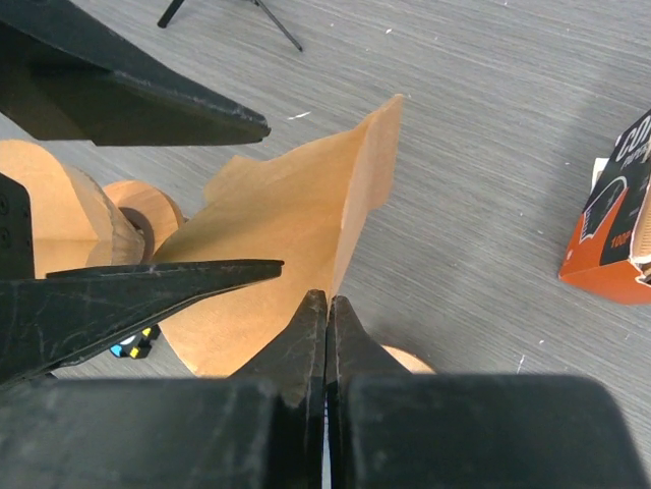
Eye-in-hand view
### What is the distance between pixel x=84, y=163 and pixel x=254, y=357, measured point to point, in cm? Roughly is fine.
Around 53 cm.

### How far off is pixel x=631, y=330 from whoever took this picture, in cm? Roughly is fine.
Around 34 cm.

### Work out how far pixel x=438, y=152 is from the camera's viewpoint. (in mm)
Around 406 mm.

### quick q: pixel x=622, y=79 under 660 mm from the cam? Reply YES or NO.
YES.

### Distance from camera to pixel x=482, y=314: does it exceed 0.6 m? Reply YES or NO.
NO.

